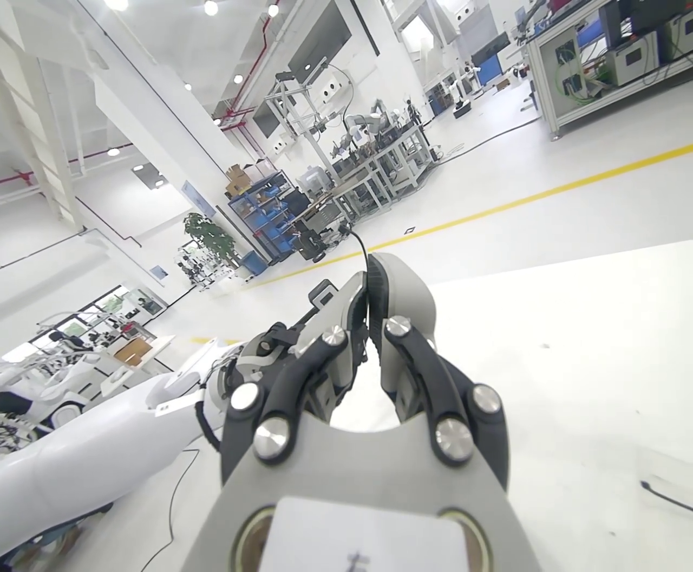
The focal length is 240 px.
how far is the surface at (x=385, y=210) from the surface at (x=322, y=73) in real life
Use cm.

342.5 cm

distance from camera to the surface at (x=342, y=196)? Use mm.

4337 mm

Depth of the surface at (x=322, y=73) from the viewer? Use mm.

4932 mm

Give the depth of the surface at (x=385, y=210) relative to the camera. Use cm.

393.3 cm

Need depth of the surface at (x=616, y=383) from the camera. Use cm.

26.8 cm

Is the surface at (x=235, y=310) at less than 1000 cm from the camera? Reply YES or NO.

YES

